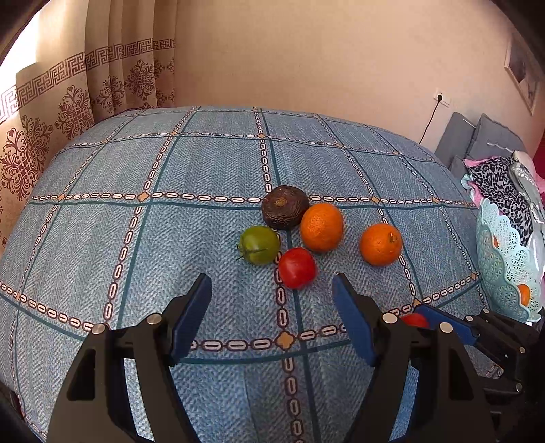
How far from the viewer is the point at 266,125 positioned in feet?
1.04

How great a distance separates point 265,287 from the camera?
0.15 m

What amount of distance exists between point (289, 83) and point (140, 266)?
3.387ft

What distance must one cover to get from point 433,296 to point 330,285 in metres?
0.12

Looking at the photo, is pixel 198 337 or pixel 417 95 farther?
pixel 417 95

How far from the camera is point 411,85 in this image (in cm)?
80.2

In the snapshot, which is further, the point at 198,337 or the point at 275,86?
the point at 275,86

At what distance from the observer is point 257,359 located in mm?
113

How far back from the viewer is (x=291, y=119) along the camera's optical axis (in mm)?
362

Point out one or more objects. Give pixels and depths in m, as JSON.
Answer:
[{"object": "dark brown fruit", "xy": [284, 211], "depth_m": 0.171}, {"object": "green tomato", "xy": [258, 244], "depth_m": 0.144}]

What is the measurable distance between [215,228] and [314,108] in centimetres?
103.1

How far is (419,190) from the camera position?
257 mm

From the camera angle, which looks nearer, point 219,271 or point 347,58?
point 219,271

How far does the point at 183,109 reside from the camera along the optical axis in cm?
34.6

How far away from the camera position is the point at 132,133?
0.26 m

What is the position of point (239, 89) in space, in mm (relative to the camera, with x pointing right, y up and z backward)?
(-147, 653, -861)

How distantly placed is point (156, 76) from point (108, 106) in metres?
0.49

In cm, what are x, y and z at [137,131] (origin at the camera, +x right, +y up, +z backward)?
(-21.0, 14.6, -25.9)
